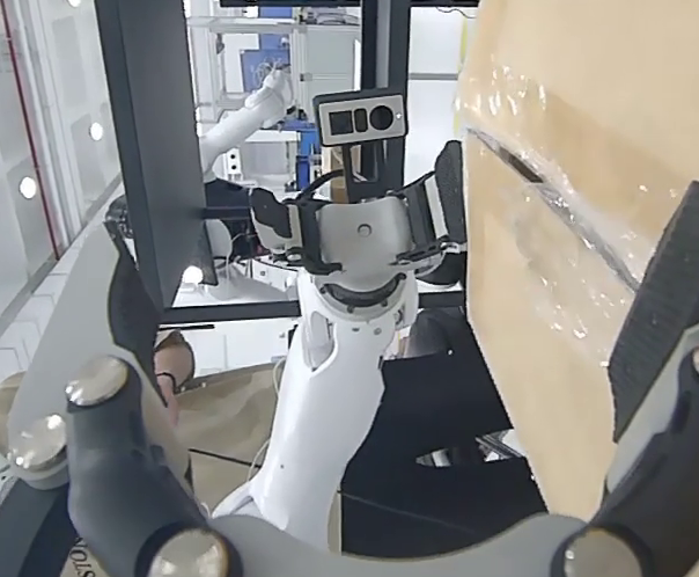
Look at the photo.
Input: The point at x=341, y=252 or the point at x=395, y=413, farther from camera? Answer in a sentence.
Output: Comparing the point at x=395, y=413 and the point at x=341, y=252, the more distant object is the point at x=395, y=413.
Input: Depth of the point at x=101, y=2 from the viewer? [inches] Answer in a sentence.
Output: The z-distance from the camera to the point at x=101, y=2 is 23.2 inches.
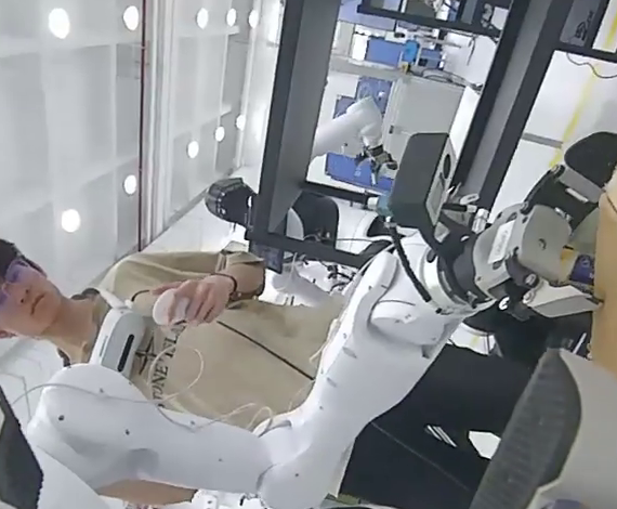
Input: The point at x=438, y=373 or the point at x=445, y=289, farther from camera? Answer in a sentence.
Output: Comparing the point at x=445, y=289 and the point at x=438, y=373, the more distant object is the point at x=438, y=373.
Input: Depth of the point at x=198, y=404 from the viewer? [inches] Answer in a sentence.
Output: The z-distance from the camera to the point at x=198, y=404 is 34.5 inches.
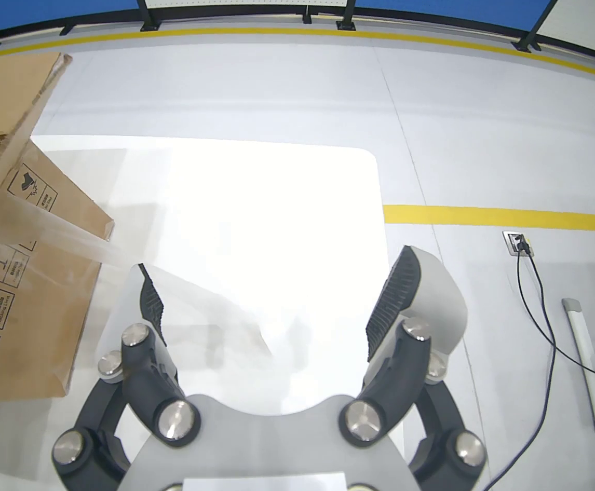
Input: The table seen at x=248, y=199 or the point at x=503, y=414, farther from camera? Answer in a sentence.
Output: Comparing the point at x=503, y=414 and the table seen at x=248, y=199, the more distant object is the point at x=503, y=414.
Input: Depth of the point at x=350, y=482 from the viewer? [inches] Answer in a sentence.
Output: The z-distance from the camera to the point at x=350, y=482 is 2.0 inches.
